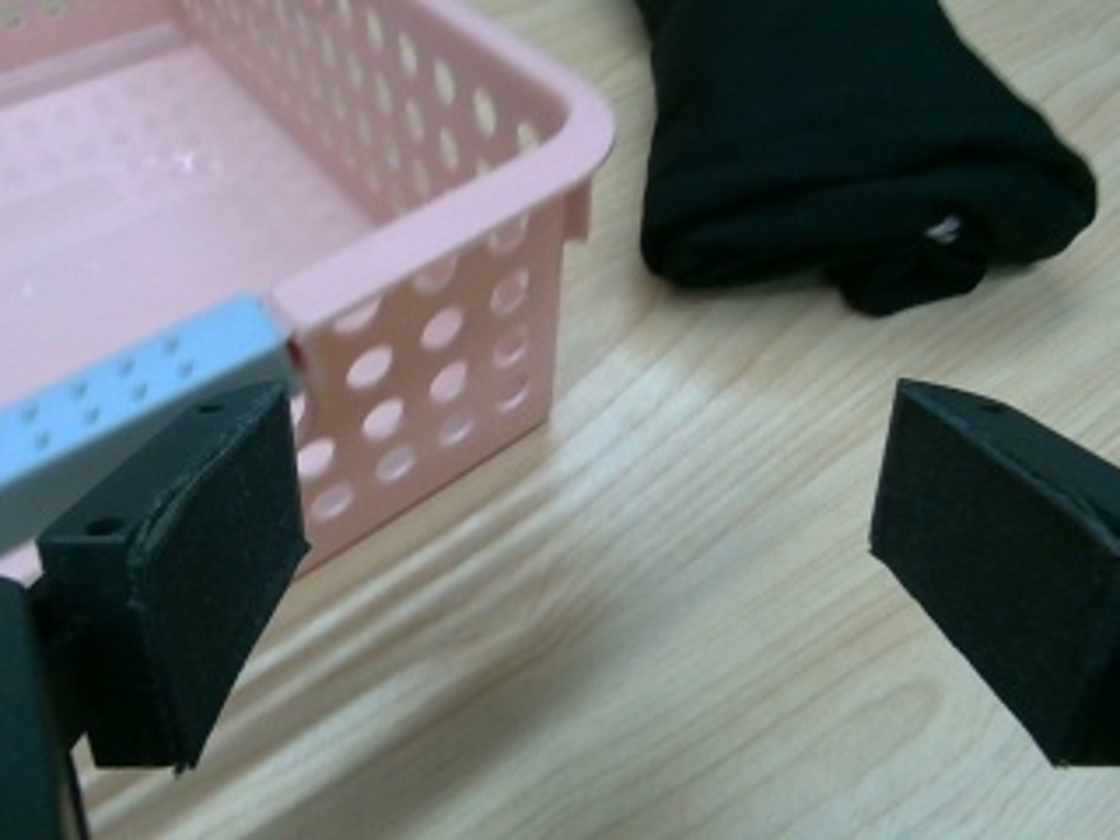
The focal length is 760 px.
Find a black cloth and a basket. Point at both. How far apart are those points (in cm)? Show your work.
Black cloth: pixel (855, 162), depth ≈ 17.9 cm
Basket: pixel (267, 183), depth ≈ 25.0 cm
Offset in the image plane ≈ 16.5 cm
Depth offset = 25.0 - 17.9 = 7.1 cm
Distance = sqrt(offset in the image plane^2 + depth offset^2) = sqrt(16.5^2 + 7.1^2) = 18.0 cm
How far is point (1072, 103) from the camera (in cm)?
26.6
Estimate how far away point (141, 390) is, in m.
0.093
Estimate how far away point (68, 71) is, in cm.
29.9
